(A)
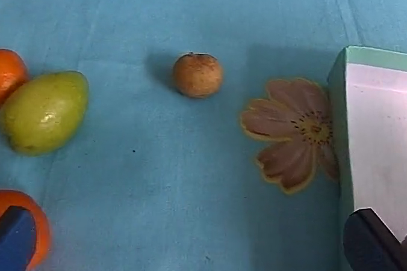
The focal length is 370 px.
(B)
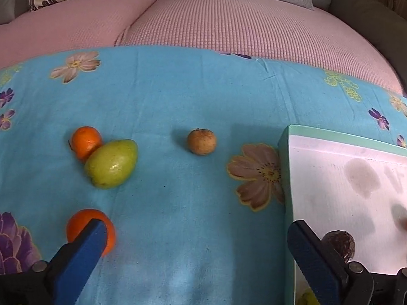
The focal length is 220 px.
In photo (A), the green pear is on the left.
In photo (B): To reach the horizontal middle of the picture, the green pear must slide right.
